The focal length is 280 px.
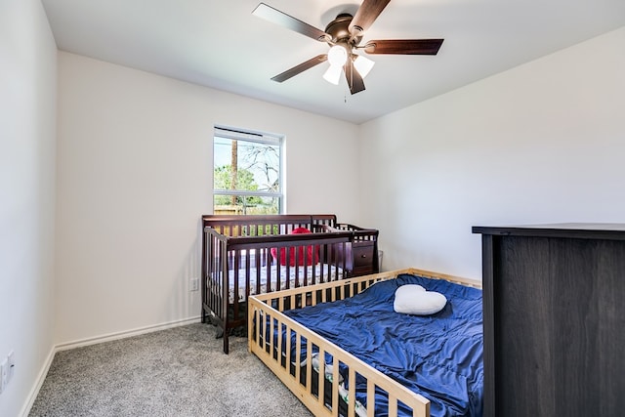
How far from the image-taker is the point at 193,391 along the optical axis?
1.68 metres

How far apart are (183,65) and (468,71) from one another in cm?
254

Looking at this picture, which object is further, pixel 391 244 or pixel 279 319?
pixel 391 244

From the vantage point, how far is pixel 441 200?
3.13 meters

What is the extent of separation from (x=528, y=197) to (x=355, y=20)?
209 centimetres

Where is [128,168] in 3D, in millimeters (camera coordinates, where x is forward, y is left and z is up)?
(2510, 1630, 354)

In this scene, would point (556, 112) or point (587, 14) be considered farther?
point (556, 112)

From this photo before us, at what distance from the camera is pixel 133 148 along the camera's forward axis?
254cm

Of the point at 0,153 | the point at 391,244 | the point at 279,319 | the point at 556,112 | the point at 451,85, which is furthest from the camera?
the point at 391,244

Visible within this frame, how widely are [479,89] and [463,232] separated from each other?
56.1 inches

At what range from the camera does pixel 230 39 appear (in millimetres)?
2084

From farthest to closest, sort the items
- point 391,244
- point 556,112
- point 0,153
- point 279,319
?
point 391,244
point 556,112
point 279,319
point 0,153

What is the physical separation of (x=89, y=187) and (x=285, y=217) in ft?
6.08

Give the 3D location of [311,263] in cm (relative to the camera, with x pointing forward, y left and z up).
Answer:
(293, 2, -57)

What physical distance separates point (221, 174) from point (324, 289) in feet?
5.45

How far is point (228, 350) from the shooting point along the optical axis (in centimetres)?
213

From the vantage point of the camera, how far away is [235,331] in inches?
96.6

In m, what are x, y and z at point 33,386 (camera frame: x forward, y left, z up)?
(1.63, 1.60, -1.02)

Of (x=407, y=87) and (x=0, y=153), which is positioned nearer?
(x=0, y=153)

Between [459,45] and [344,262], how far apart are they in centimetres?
208

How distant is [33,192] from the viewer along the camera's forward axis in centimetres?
166

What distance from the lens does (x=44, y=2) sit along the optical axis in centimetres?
174

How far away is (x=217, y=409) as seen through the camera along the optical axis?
5.03 ft
